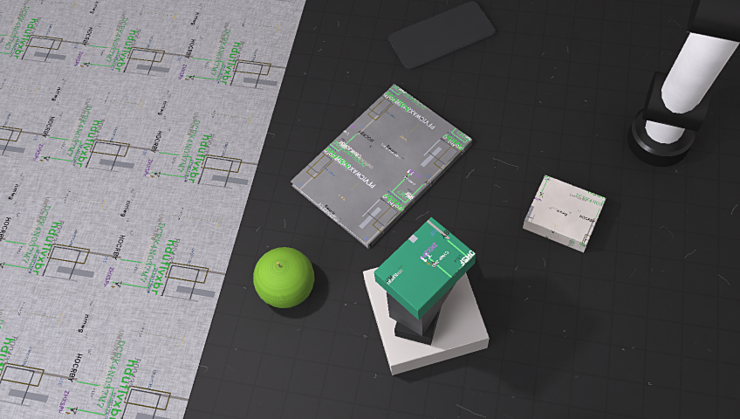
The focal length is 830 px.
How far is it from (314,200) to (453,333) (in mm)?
267

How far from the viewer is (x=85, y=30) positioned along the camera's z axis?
2.182 m

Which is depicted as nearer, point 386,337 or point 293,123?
point 386,337

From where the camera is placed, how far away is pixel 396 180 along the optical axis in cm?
111.4

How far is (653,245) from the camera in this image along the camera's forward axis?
106.0 centimetres

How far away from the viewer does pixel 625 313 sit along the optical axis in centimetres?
102.1

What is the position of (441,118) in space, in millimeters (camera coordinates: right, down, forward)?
(99, -127, 1155)

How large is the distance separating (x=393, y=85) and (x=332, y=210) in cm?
21.5

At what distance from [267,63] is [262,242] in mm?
1084

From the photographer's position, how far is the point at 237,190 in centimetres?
192.9

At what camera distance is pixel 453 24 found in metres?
1.235

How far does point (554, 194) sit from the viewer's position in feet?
3.522

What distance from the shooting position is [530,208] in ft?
3.502

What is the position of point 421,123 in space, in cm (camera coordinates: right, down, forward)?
(7.1, -12.0, 115.3)

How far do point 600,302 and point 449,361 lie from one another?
204 millimetres

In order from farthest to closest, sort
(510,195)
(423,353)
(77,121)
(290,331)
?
(77,121) → (510,195) → (290,331) → (423,353)

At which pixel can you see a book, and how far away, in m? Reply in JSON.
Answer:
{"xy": [381, 165], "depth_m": 1.126}

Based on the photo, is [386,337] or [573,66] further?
[573,66]
